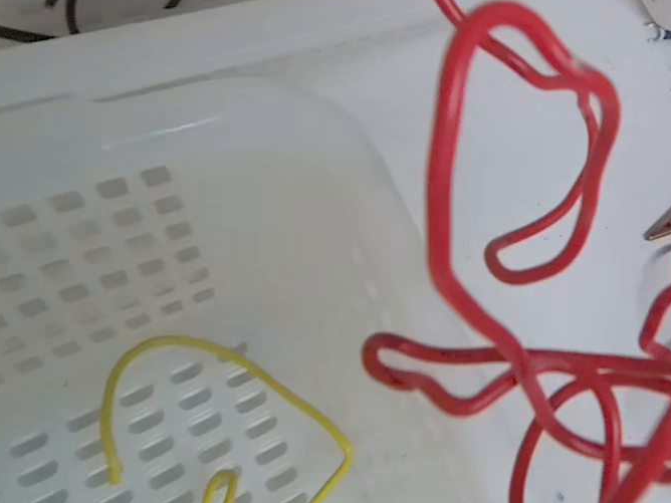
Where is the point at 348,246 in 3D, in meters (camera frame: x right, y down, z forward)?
(0.005, -0.001, 0.208)

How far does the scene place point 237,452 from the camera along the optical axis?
0.277 m

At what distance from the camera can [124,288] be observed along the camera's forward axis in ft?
0.820

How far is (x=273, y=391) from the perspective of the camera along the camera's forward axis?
282 millimetres

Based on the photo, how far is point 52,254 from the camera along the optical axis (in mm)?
223

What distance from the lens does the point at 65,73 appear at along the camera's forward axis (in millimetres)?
203

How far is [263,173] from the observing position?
21.5 cm

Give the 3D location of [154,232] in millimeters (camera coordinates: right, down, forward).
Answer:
(-49, -6, 230)

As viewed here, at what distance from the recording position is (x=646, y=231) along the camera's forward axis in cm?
31.2

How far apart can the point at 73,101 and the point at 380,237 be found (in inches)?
3.18

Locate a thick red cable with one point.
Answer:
(516, 373)

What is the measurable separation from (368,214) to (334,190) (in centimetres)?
1.2

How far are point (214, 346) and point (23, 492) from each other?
0.216 feet

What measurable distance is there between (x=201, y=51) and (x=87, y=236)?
57 millimetres

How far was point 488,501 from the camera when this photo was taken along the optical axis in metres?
0.183
